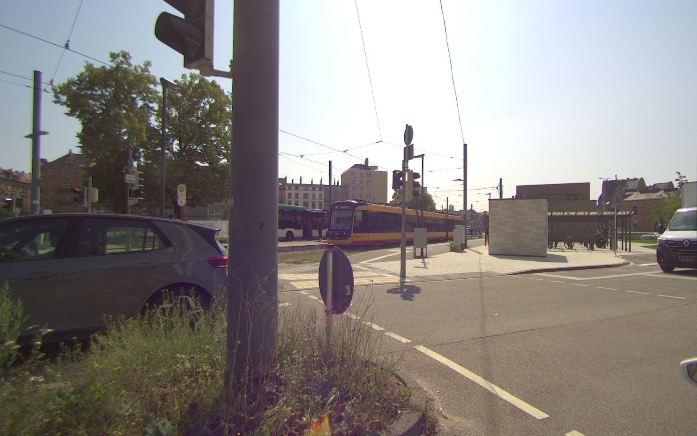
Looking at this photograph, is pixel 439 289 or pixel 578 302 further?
pixel 439 289

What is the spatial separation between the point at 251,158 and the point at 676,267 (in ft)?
52.2

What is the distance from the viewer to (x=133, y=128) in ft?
124

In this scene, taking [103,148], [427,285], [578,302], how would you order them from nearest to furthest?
1. [578,302]
2. [427,285]
3. [103,148]

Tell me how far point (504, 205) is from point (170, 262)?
17.8 m

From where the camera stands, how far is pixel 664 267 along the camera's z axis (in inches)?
504

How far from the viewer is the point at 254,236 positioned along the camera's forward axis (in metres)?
2.42

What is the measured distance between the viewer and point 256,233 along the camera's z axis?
7.93ft

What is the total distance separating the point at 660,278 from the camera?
10.1 metres

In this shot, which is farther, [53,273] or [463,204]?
[463,204]

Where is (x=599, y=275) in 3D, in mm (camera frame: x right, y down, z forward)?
(7615, 1604, 10956)

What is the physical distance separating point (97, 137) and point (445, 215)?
43.8 m

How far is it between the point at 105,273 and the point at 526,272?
1158 centimetres

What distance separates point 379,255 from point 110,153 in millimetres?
35389

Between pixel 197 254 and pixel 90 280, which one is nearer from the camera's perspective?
pixel 90 280

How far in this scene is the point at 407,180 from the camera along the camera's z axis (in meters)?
10.8

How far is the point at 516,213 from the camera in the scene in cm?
1844

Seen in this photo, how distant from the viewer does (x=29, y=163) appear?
1390cm

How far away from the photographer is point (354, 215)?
25481 millimetres

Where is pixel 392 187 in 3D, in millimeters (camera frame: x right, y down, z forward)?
(1288, -978, 11003)

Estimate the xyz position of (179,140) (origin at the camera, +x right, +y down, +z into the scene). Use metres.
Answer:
(-22.69, -10.11, 47.22)

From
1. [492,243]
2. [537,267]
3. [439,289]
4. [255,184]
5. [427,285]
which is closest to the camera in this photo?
[255,184]

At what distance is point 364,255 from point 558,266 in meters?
7.46
